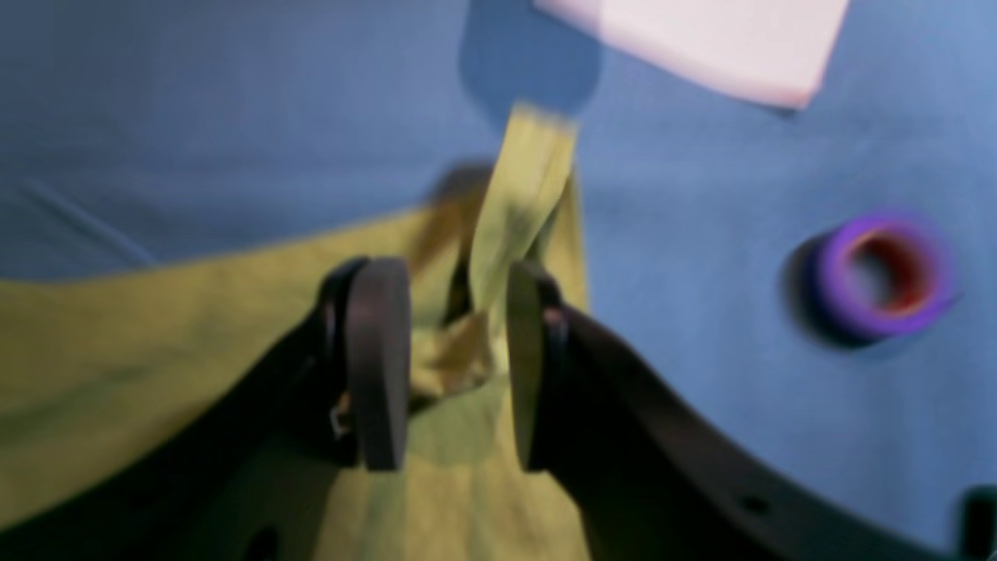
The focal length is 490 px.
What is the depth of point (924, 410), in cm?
20.5
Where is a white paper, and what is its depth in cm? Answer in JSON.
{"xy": [747, 47], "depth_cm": 22.6}
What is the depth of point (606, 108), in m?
0.22
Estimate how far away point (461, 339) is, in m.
0.19
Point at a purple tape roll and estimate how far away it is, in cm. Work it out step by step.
Position in the image: (885, 234)
Edge pixels: (814, 289), (948, 261)
Size in pixels = √((948 - 814)² + (289 - 261)²) = 137 px
Actual size ≈ 5.3 cm
Depth = focal length · actual size / size in pixels = 490 · 5.3 / 137 = 19.0 cm
